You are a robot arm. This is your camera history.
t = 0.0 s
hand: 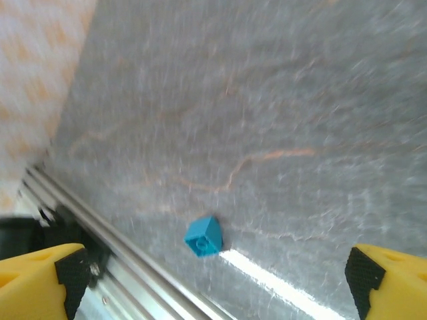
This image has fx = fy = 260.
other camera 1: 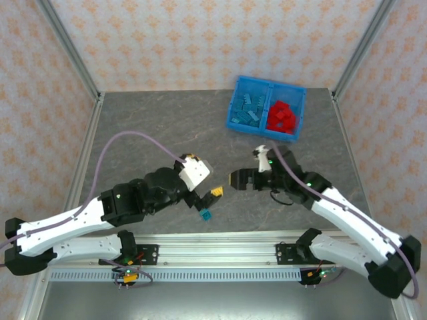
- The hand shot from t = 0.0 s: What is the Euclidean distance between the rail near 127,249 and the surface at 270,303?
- 22.9 cm
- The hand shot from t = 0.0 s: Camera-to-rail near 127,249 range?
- 38.9 cm
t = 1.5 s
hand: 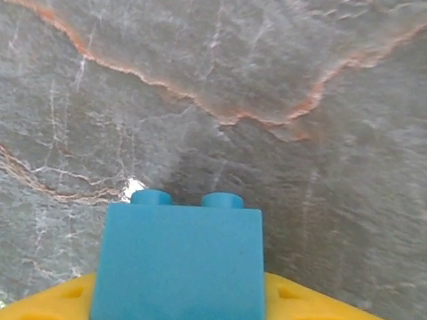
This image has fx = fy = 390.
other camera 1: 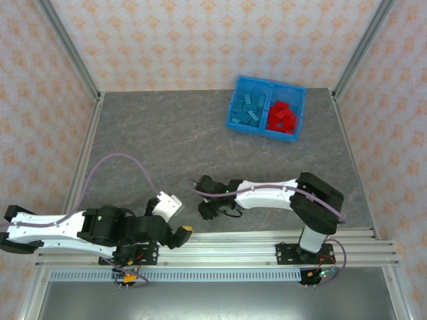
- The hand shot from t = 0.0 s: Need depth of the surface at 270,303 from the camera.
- 25.6 cm
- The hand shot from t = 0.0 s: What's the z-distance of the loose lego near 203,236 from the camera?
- 28.8 cm
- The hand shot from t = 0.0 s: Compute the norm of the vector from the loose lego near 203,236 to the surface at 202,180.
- 7.1 cm
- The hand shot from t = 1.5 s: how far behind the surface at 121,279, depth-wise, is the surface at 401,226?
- 2.6 cm
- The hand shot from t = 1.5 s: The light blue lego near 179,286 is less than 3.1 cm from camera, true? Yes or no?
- no
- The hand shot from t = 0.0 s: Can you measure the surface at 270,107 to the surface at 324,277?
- 17.8 cm
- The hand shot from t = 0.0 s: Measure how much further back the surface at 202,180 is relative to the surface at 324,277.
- 9.7 cm
